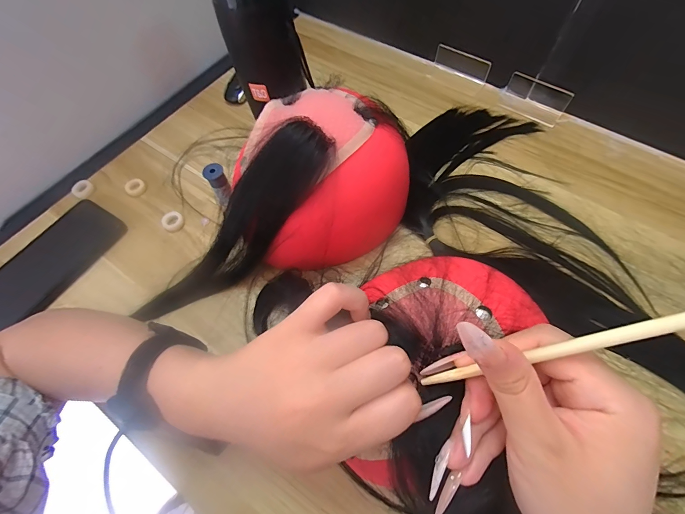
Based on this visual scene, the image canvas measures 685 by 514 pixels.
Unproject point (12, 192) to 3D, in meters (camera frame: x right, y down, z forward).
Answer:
(-0.372, -0.073, 0.367)

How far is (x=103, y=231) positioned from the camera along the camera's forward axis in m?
0.43

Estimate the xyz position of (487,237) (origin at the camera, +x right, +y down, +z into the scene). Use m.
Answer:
(0.159, -0.022, 0.358)

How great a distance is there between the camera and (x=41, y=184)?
393 mm

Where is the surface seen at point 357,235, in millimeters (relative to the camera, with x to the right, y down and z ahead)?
(14, -20, 304)

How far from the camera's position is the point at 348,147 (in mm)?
272

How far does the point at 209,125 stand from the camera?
1.470 ft

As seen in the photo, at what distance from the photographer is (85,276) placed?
36.6 cm

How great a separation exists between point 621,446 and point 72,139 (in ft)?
1.75

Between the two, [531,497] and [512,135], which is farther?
[512,135]

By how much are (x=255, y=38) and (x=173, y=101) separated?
244mm

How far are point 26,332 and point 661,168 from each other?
2.184 ft

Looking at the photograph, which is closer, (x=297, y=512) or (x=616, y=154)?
(x=297, y=512)

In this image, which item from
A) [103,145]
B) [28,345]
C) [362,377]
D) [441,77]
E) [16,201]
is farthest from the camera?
[441,77]

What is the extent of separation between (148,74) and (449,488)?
525 millimetres

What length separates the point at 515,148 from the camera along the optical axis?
16.61 inches

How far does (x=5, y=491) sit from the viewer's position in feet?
0.60

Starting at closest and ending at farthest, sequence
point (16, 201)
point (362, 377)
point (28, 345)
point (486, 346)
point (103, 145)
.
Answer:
point (486, 346), point (362, 377), point (28, 345), point (16, 201), point (103, 145)

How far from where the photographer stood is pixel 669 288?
329 mm

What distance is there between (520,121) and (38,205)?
639mm

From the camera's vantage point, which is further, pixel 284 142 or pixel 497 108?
pixel 497 108

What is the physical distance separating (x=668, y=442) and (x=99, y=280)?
56.3 centimetres

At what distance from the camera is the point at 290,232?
0.28 m
